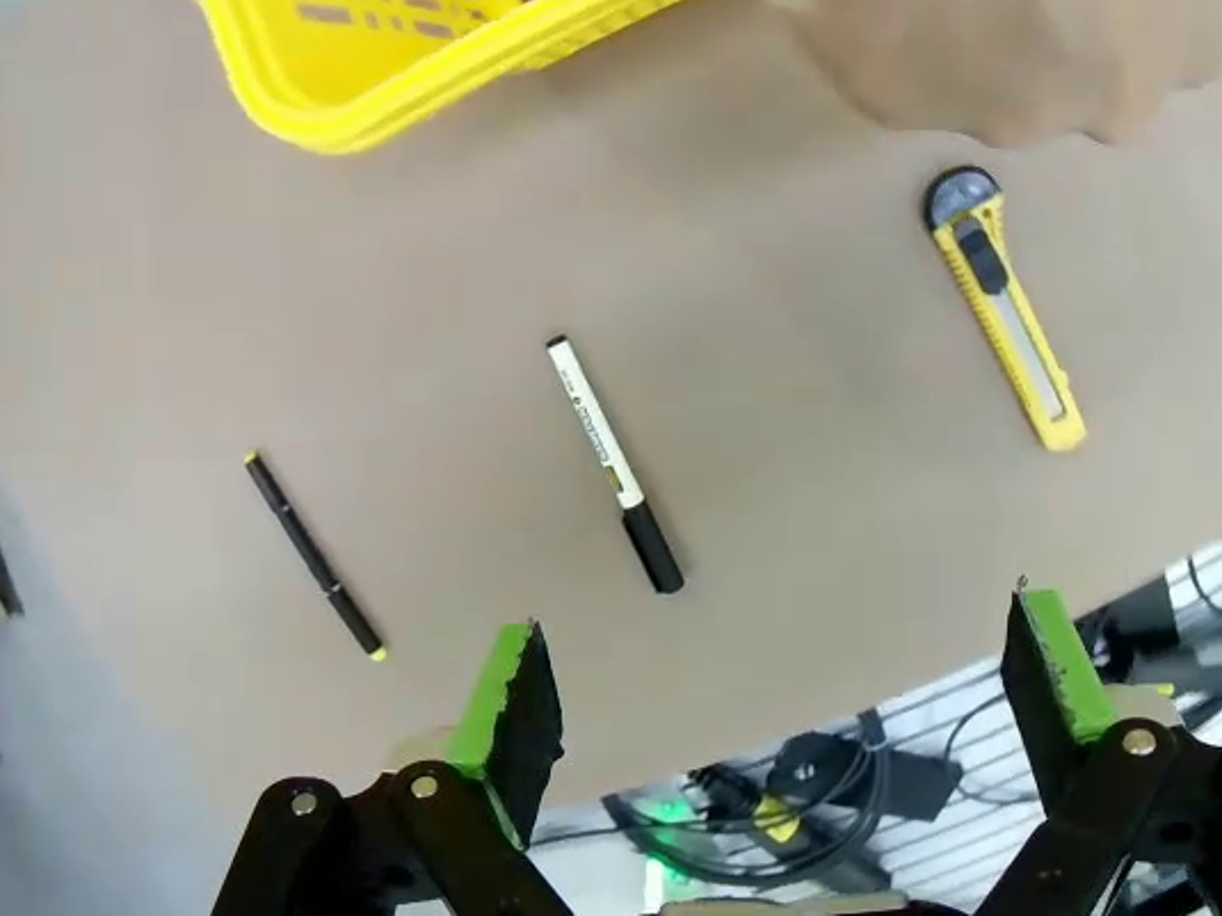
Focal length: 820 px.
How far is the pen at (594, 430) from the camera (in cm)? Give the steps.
Actual size ≈ 13.9 cm
Edge pixels: (551, 339), (673, 592)
Size in pixels = sqrt((673 - 551)^2 + (592 - 339)^2) = 281 px
Distance = focal length * actual size / size in pixels = 820 * 13.9 / 281 = 40.6 cm
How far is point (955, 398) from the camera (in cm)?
39.1
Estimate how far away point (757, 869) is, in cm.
63.1
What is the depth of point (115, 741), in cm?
45.2
